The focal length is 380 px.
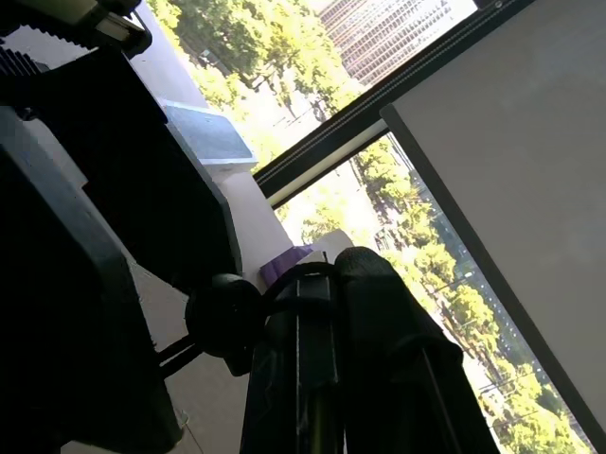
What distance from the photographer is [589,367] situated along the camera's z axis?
0.558 metres

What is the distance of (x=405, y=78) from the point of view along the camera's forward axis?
0.771 metres

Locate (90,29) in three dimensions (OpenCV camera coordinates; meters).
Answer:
(-0.056, -0.053, 0.100)

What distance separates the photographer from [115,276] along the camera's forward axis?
6.0 cm

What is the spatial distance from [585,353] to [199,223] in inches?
26.66

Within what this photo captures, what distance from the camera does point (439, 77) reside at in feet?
2.244

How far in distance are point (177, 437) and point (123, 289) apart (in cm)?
4.1

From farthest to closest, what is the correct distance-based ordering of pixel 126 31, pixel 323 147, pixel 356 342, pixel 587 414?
pixel 323 147
pixel 587 414
pixel 126 31
pixel 356 342

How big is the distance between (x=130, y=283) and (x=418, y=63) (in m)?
0.827

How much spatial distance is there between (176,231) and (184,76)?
673 mm

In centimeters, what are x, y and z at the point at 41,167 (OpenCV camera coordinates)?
(-4.2, -1.0, 6.0)

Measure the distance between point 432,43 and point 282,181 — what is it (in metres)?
0.422

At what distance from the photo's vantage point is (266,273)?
0.513m

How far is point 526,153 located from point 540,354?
0.324 metres

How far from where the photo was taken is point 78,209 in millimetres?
60

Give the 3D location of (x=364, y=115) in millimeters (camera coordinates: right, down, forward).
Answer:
(143, -240, 808)

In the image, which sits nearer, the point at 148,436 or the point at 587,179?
the point at 148,436

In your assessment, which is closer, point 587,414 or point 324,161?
point 587,414

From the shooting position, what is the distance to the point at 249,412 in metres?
0.061

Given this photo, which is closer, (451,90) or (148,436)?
(148,436)

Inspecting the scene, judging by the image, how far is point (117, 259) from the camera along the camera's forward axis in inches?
2.44

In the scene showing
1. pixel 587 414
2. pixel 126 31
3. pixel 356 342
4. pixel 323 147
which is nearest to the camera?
pixel 356 342

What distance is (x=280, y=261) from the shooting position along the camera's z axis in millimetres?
543
